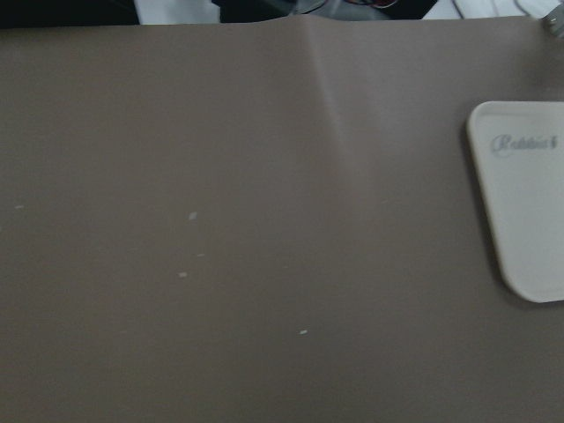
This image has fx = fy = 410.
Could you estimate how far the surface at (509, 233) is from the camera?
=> 433 mm
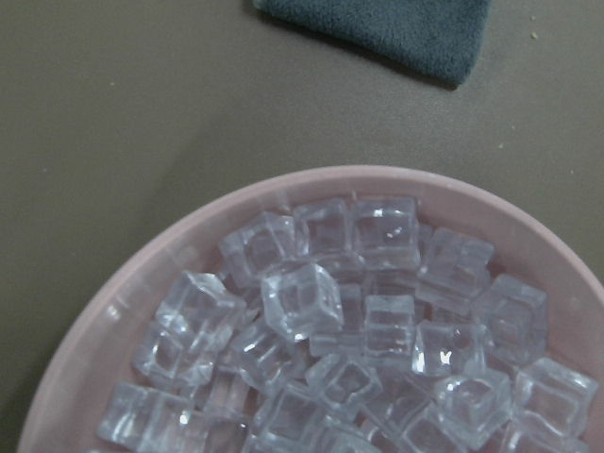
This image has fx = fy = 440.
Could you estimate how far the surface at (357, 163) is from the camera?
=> 236 mm
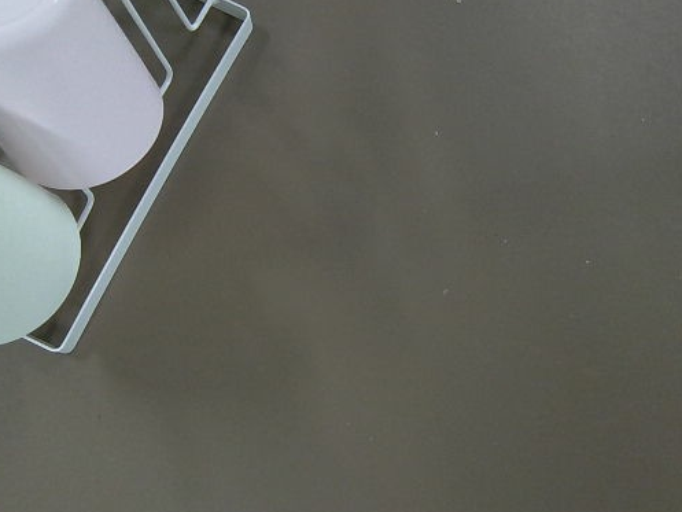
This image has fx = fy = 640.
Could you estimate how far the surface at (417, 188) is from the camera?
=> 379 mm
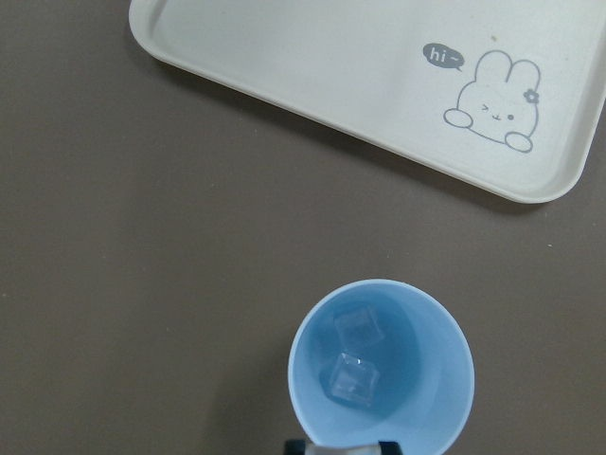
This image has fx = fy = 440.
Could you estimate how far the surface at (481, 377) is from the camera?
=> 259 mm
